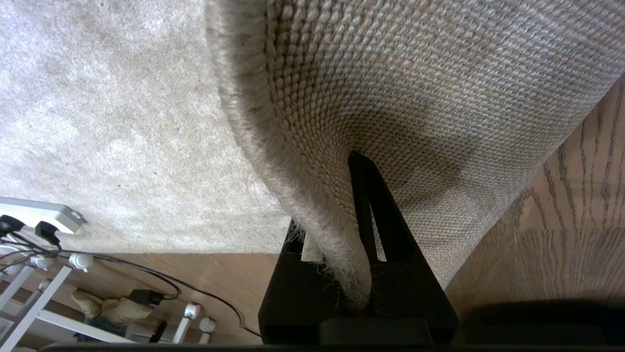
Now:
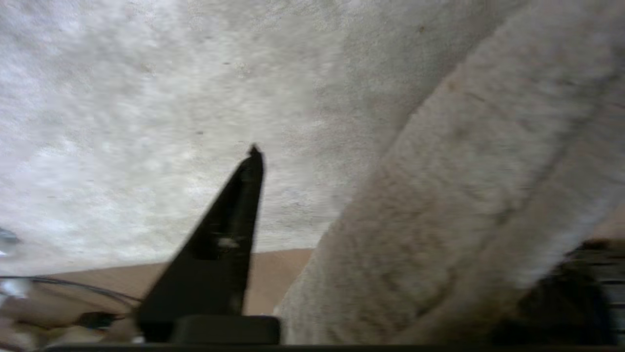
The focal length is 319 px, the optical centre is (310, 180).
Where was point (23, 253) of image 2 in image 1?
[88, 232]
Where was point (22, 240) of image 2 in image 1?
[88, 221]
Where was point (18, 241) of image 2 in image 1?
[85, 222]
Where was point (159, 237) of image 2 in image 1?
[214, 230]
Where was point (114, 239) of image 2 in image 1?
[170, 228]
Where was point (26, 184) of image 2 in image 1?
[96, 172]
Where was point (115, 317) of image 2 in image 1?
[163, 296]
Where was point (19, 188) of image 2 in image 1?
[90, 175]
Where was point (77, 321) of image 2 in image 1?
[129, 296]
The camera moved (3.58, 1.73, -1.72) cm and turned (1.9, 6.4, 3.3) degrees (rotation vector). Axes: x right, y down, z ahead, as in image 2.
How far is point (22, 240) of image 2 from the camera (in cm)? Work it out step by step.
Same point in image 1: (88, 221)
Lens distortion: small
Corrected for the turn = (88, 221) rotated by (-1.9, -6.4, -3.3) degrees = (32, 251)
Parallax in y = 251 - 240 = 11 px
Pixels from centre = 251 - 180 = 71 px
Depth = (focal length · move down - pixels from centre · move ahead) / parallax = (319 · 1.73 - 71 · (-1.72)) / 11 = (551.87 - (-122.12)) / 11 = 673.99 / 11 = 61.3 cm
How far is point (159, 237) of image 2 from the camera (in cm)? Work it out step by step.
Same point in image 1: (214, 230)
Lens distortion: small
Corrected for the turn = (214, 230) rotated by (-1.9, -6.4, -3.3) degrees = (176, 250)
Parallax in x = 176 - 159 = 17 px
Pixels from centre = 176 - 310 = -134 px
Depth = (focal length · move right - pixels from centre · move ahead) / parallax = (319 · 3.58 - (-134) · (-1.72)) / 17 = (1142.02 - 230.48) / 17 = 911.54 / 17 = 53.6 cm
